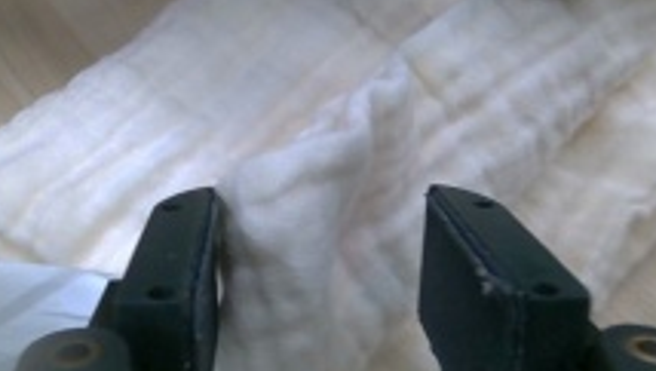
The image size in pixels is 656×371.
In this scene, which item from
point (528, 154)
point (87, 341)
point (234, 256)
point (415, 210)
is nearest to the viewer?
point (87, 341)

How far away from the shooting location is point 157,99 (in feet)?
0.537

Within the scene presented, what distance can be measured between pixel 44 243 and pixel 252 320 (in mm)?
70

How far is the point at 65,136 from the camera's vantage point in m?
0.156

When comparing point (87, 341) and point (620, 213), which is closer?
point (87, 341)

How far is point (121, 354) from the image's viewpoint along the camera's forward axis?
0.064 meters

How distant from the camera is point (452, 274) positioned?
0.277 ft

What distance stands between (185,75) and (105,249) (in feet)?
0.174

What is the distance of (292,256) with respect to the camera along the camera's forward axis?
0.095 metres

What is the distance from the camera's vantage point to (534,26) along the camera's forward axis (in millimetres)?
150

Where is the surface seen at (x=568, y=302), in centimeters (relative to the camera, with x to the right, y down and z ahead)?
(2.4, 1.2, 6.9)

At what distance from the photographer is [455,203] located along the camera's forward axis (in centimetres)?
9.3

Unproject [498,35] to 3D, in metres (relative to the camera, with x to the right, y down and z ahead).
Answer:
(0.036, -0.032, 0.148)

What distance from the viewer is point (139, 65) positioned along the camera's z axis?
17.1cm

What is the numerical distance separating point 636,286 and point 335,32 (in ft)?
0.297

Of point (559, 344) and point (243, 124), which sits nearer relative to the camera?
point (559, 344)

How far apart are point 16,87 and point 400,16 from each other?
0.379 feet

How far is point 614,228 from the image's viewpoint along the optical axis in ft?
0.468

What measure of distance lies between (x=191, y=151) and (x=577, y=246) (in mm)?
86

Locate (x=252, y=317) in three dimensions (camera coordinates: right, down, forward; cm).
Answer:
(-1.1, 1.9, 9.5)

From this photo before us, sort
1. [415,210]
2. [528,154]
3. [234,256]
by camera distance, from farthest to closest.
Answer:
[528,154], [415,210], [234,256]

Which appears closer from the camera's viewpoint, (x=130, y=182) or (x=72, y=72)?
(x=130, y=182)

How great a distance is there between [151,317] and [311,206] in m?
0.035
